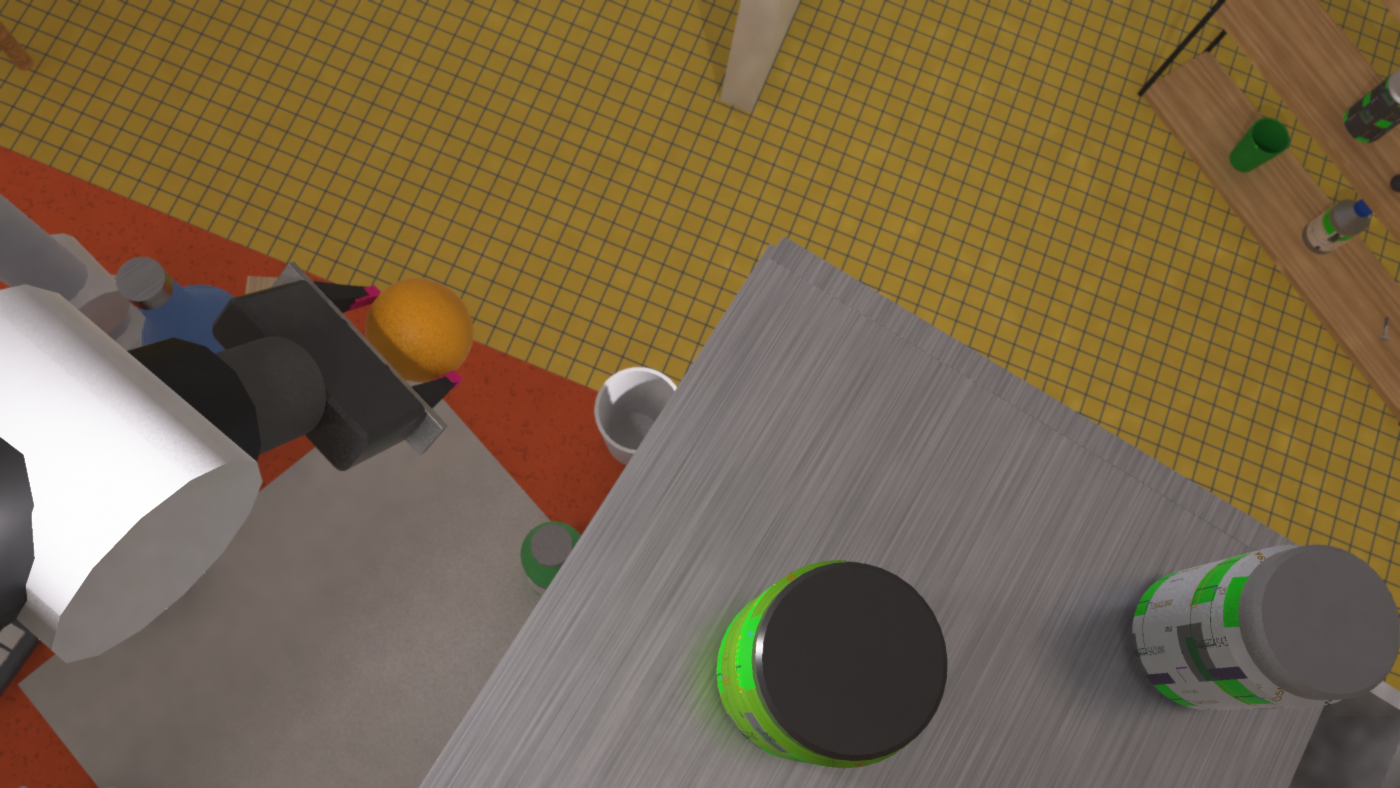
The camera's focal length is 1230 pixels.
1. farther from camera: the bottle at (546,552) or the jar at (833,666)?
I think the bottle.
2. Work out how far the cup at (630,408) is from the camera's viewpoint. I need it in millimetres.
It's roughly 1083 mm from the lens.
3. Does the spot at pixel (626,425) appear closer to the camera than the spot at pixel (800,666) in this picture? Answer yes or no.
no
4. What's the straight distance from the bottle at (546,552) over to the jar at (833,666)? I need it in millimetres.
Roughly 497 mm.
